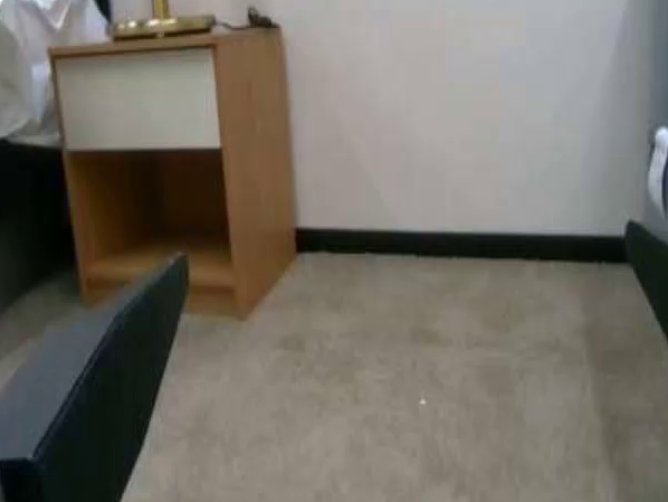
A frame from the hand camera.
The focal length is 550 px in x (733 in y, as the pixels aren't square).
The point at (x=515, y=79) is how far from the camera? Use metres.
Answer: It's roughly 1.18 m from the lens.
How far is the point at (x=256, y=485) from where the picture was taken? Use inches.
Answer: 30 in.
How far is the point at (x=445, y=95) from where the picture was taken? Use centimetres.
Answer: About 124 cm.
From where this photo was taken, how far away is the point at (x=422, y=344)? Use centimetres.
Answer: Somewhere near 102 cm.
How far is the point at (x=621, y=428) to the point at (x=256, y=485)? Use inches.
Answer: About 20 in.
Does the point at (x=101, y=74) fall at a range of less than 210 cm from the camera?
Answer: yes
